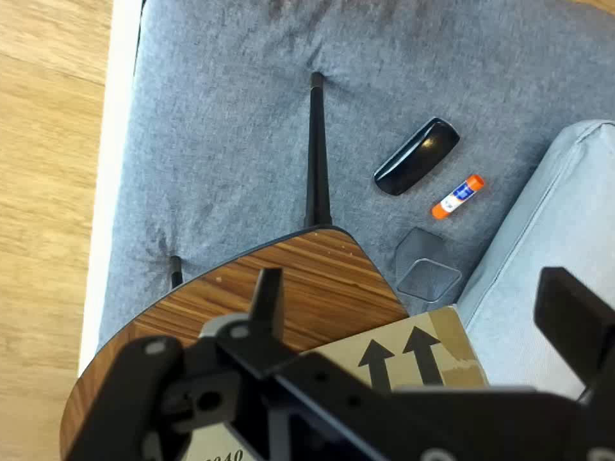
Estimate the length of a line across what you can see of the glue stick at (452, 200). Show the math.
Physical size ≈ 10.7 cm
Opposite edges: (433, 216), (480, 178)
Size in pixels = √((480 - 433)² + (216 - 178)²) = 60 px
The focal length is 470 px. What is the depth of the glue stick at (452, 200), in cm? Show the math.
Depth = focal length × physical size / size in pixels = 470 × 10.7 / 60 = 83.8 cm
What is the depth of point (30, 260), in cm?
139.5
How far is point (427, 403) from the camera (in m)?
0.093
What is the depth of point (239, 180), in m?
0.828
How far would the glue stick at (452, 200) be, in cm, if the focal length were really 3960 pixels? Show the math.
Depth = focal length × physical size / size in pixels = 3960 × 10.7 / 60 = 706.2 cm
